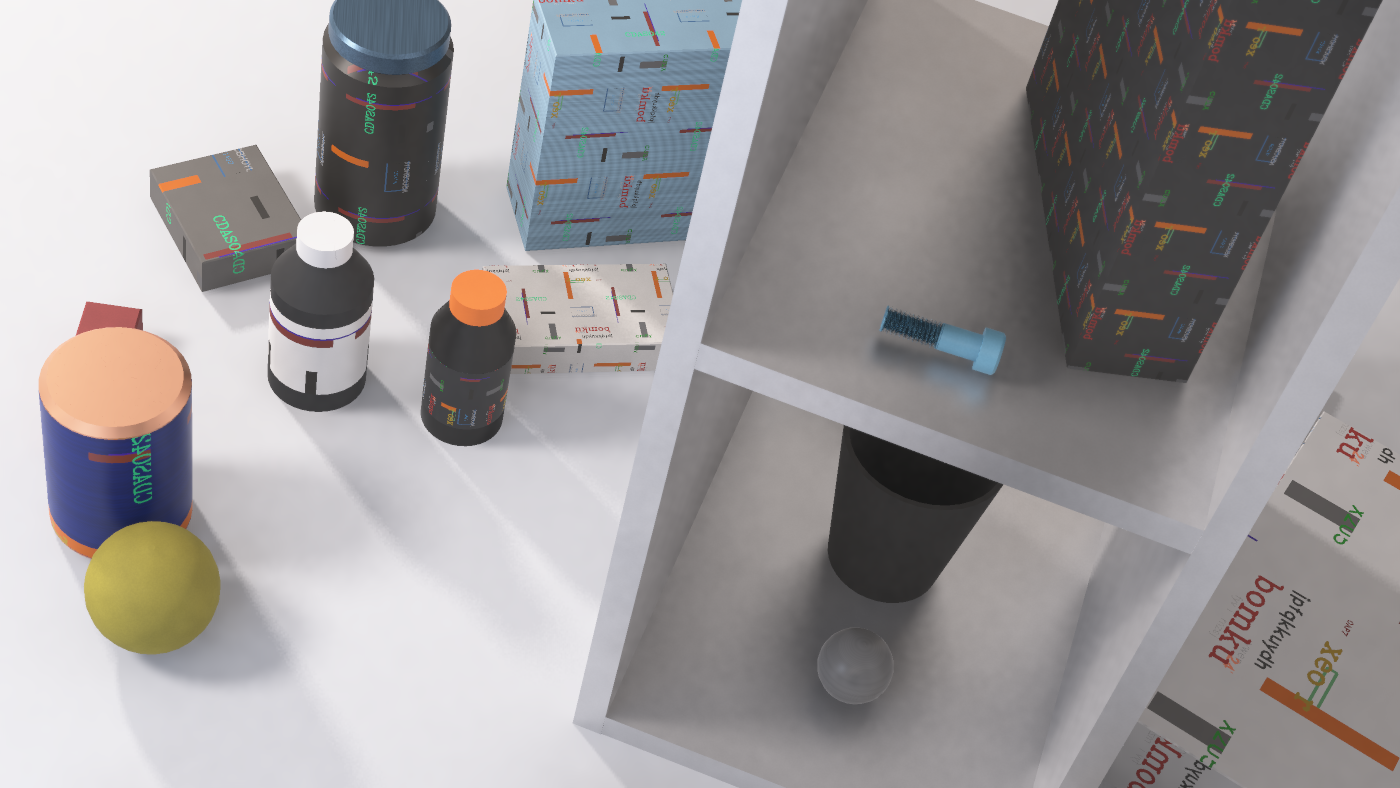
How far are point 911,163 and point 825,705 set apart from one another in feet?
1.000

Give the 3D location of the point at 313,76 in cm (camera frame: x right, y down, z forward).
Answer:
(-25.3, -20.8, 140.2)

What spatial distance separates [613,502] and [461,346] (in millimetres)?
128

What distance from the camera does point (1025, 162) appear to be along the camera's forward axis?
99.9cm

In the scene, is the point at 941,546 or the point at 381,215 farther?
the point at 381,215

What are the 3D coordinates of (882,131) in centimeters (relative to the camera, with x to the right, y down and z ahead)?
(8.5, -12.2, 99.6)

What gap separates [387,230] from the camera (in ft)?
4.242

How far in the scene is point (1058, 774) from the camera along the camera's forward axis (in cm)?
103.1

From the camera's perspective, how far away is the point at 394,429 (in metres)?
1.217

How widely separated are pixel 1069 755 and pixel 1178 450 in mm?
195

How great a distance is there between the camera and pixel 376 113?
1.222m

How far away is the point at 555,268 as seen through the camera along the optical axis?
1.288m

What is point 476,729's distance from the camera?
1.096 metres

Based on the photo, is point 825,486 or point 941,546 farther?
point 825,486

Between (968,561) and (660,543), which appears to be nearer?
(660,543)

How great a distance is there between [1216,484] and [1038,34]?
0.289 metres

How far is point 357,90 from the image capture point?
1.213 meters
